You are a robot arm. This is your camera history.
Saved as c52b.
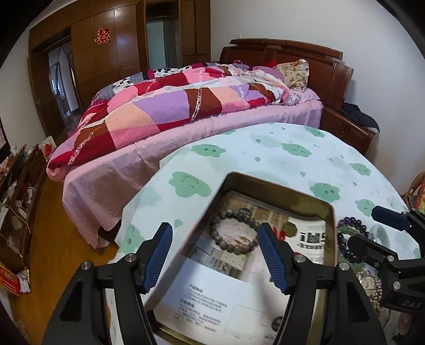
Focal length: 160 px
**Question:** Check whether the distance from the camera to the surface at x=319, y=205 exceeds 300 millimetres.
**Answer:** no

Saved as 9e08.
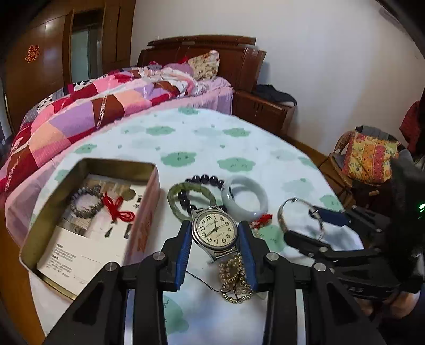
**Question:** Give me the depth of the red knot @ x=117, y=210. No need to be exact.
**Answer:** 196 millimetres

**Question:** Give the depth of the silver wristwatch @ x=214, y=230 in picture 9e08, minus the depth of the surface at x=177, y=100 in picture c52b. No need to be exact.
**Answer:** -560 millimetres

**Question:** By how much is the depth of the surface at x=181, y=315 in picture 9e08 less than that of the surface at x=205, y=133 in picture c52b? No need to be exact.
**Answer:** 613 millimetres

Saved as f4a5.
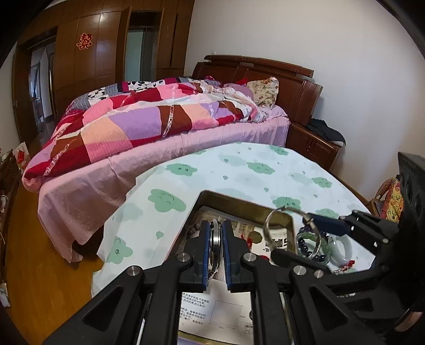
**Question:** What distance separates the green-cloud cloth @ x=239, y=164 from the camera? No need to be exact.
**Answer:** 383 millimetres

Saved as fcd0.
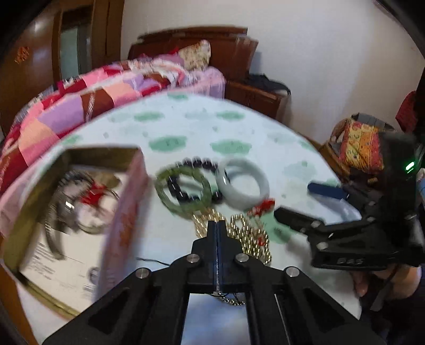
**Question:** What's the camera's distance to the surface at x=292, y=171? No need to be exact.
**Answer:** 240 millimetres

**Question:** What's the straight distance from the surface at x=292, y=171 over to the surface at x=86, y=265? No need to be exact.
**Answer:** 300 millimetres

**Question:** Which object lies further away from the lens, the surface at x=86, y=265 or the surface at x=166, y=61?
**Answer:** the surface at x=166, y=61

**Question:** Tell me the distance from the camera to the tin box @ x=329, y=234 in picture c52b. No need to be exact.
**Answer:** 152 millimetres

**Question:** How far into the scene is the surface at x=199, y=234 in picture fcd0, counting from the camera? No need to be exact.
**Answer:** 159 millimetres

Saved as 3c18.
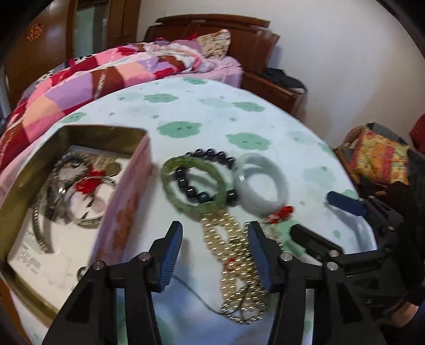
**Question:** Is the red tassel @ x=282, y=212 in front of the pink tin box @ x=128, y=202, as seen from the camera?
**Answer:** no

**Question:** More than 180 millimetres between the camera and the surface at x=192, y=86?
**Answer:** yes

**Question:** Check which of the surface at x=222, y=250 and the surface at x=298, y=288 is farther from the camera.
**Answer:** the surface at x=222, y=250

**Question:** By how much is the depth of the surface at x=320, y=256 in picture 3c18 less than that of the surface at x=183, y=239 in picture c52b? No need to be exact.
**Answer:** 86 millimetres

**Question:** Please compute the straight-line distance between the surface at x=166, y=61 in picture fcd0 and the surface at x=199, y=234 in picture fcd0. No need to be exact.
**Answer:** 1426 millimetres

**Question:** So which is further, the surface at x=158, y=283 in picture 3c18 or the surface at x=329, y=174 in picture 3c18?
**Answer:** the surface at x=329, y=174 in picture 3c18

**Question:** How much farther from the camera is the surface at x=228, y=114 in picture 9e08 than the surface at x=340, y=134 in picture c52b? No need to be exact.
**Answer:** 374 millimetres

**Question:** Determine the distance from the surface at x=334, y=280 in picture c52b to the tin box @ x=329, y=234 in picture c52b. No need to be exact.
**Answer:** 125 millimetres

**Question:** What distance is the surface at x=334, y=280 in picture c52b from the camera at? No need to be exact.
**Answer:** 54 millimetres

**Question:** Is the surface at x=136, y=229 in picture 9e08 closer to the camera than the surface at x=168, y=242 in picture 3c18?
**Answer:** no

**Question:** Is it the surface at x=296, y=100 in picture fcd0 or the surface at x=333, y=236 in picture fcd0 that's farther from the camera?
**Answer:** the surface at x=296, y=100 in picture fcd0

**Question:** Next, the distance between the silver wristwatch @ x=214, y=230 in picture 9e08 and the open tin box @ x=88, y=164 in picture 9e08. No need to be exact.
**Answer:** 240 millimetres

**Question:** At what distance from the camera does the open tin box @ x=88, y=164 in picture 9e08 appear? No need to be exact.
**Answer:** 212 millimetres

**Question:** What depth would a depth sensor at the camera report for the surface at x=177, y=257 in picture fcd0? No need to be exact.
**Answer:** 139 millimetres

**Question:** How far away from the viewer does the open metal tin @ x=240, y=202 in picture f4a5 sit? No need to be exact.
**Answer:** 240 millimetres

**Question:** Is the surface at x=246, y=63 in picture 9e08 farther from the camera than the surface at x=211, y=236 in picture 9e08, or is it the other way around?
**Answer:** the surface at x=246, y=63 in picture 9e08

